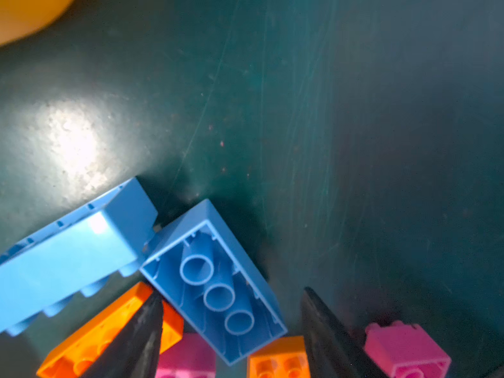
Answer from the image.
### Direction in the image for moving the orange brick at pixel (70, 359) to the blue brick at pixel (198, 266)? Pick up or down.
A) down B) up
B

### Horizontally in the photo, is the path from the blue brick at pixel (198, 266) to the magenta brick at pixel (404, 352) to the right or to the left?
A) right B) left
A

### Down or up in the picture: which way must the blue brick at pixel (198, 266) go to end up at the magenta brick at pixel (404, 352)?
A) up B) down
B

